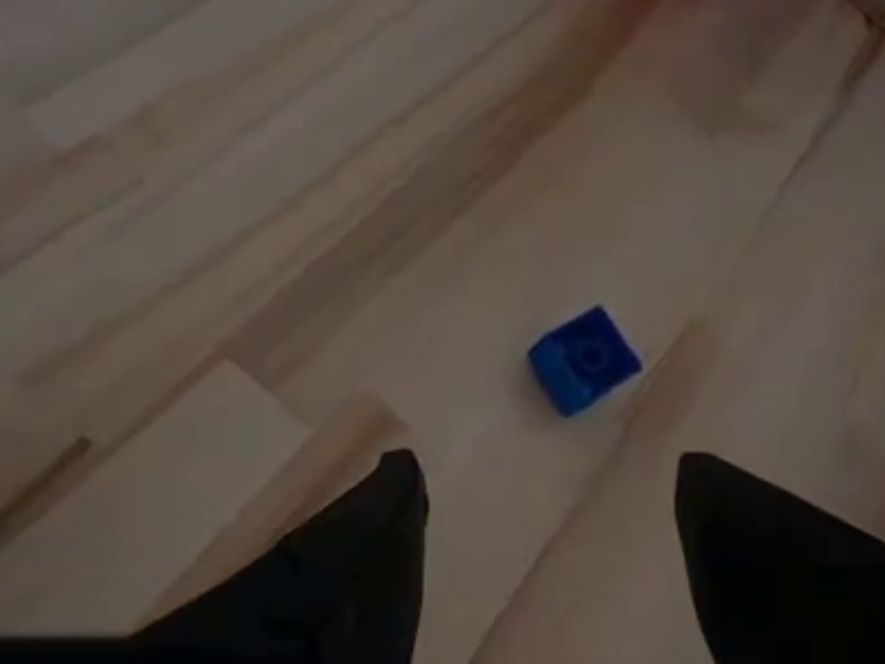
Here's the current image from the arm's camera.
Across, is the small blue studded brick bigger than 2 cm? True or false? True
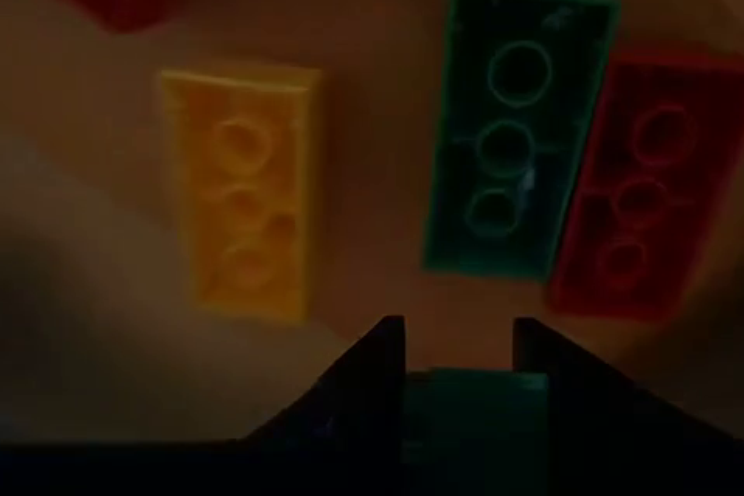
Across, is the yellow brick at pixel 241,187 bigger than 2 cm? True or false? True
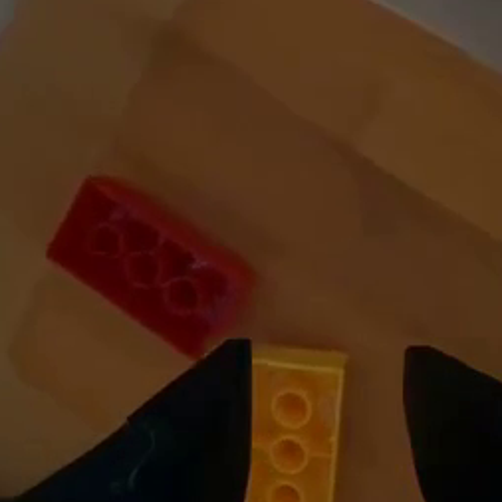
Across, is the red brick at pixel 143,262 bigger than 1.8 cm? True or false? True
